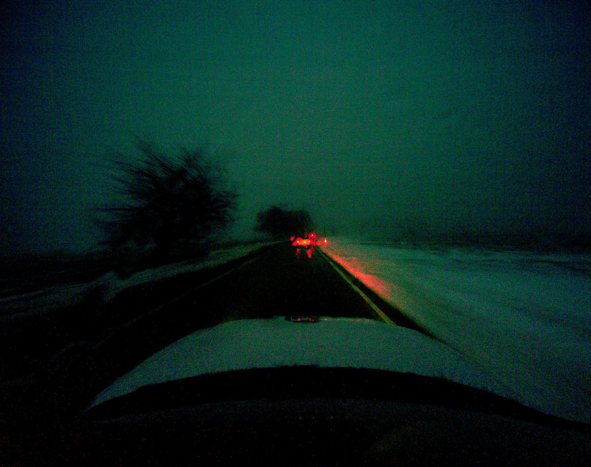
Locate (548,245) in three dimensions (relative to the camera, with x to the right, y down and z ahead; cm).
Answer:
(2200, 120, 1959)

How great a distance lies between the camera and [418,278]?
7391 mm

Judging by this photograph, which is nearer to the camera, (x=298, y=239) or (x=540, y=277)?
(x=540, y=277)

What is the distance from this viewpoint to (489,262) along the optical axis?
36.1 ft

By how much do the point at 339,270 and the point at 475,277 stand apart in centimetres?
458

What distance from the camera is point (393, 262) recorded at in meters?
10.7

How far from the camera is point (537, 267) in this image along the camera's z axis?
9.65 meters

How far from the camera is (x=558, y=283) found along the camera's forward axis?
6.68 meters

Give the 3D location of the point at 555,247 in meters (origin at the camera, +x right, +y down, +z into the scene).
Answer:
(21.57, 1.24, 18.65)

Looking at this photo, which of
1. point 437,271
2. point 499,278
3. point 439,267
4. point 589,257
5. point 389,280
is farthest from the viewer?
point 589,257

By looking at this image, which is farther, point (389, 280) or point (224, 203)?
point (224, 203)

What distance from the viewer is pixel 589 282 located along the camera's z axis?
6.74 m

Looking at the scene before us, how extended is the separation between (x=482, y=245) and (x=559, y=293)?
1886 cm

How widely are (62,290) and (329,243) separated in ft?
67.0

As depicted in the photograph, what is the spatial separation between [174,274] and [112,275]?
4700 mm

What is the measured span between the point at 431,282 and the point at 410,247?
16.2m

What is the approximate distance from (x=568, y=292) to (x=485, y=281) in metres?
1.69

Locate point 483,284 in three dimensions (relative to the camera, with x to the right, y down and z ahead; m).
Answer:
(5.44, 1.54, 6.53)

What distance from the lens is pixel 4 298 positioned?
538 cm

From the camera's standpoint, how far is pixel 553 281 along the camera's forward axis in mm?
6912

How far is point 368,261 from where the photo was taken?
11225mm

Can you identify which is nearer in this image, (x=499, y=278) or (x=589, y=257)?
(x=499, y=278)

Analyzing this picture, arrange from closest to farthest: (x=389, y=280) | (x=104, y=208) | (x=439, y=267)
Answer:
(x=389, y=280), (x=439, y=267), (x=104, y=208)
